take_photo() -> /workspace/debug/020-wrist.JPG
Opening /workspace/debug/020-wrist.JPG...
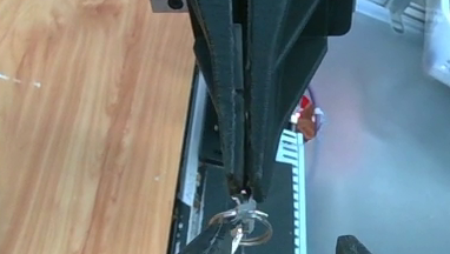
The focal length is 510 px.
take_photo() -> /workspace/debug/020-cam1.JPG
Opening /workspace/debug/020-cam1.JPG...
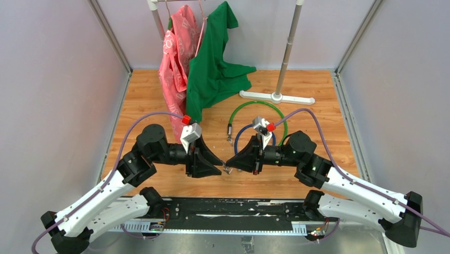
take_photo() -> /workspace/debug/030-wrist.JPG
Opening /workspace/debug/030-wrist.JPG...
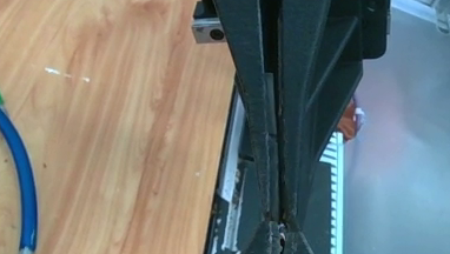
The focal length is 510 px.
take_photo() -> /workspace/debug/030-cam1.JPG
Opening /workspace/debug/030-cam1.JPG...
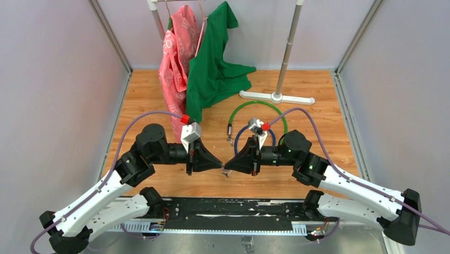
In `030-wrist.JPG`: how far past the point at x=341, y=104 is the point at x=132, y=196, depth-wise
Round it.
28 centimetres
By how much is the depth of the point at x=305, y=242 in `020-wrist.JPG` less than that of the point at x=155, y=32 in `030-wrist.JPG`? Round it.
10 centimetres
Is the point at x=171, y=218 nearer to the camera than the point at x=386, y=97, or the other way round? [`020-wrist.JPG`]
the point at x=171, y=218
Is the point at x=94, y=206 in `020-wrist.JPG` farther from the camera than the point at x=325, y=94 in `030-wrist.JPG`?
yes
